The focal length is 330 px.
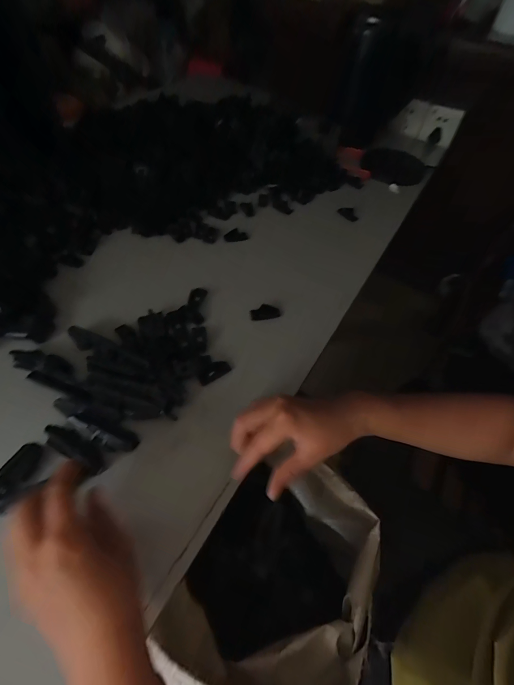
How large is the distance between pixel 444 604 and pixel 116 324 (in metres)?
0.489

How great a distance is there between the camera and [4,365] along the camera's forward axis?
386 mm

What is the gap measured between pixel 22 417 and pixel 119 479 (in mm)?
135

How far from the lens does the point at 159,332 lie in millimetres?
427

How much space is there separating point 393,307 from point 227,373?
1.023m

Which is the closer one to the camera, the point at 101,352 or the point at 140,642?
the point at 140,642

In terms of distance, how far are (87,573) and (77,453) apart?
123 millimetres

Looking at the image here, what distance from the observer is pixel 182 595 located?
0.342m

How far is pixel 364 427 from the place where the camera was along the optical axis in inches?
12.64

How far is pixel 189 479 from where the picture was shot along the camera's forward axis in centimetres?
36.6

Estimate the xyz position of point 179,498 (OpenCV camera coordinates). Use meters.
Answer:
(-0.084, 0.169, 0.356)

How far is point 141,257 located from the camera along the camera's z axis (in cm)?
51.9

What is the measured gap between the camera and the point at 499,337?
2.231ft

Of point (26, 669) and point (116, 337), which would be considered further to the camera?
point (116, 337)

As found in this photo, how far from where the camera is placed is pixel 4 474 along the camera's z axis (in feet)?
1.004

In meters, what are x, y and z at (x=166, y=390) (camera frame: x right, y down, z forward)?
(-0.102, 0.054, 0.370)

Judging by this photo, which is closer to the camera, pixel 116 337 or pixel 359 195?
pixel 116 337

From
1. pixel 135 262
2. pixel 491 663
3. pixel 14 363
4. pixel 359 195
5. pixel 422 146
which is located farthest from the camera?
pixel 422 146

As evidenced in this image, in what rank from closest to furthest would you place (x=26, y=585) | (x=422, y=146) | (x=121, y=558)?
(x=26, y=585) < (x=121, y=558) < (x=422, y=146)

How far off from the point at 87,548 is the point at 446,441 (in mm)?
335

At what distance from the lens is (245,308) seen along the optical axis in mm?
473

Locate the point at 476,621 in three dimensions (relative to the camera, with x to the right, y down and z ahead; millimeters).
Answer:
(201, 255, 301)

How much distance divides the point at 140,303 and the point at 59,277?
0.131m
